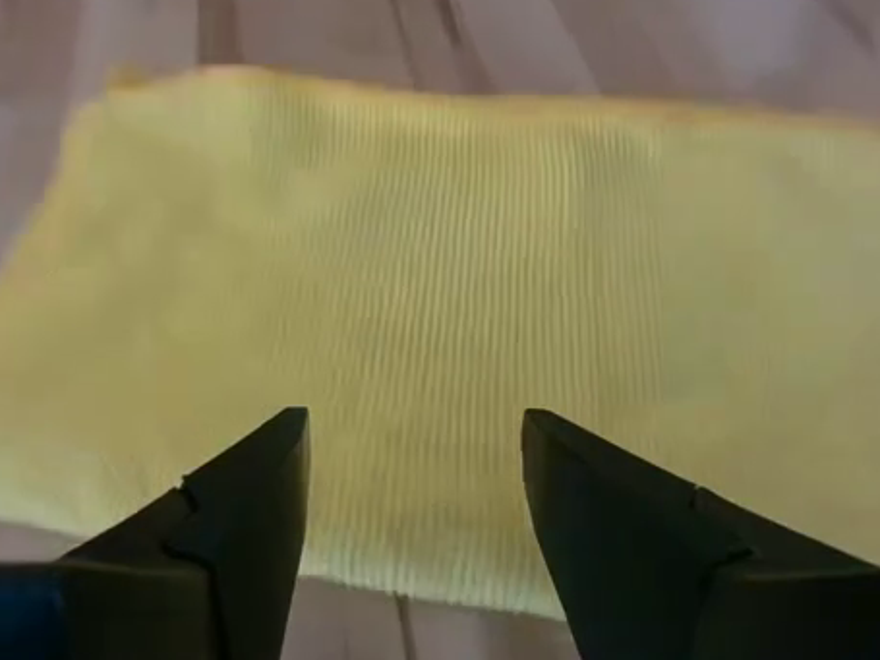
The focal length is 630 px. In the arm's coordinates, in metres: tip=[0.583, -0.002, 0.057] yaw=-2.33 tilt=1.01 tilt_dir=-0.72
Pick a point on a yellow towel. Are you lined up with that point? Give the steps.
Yellow towel: at (412, 262)
Spot straight below the gripper: (417, 499)
Offset right in the image ≈ 0.002 m
Offset up in the image ≈ 0.063 m
Image right, in the arm's axes = (cos(yaw), sin(yaw)) = (cos(-2.33), sin(-2.33)) = (-0.688, -0.725)
Image up, in the arm's axes = (-sin(yaw), cos(yaw)) = (0.725, -0.688)
Move = offset right · image right + offset up · image up = 0.002 · (-0.688, -0.725) + 0.063 · (0.725, -0.688) = (0.044, -0.045) m
Goal = tip + move = (0.583, -0.002) + (0.044, -0.045) = (0.627, -0.047) m
Distance to move = √(0.044² + (-0.045)²) = 0.063 m
Lined up (within 0.02 m)? 0.063 ≥ 0.02, so no
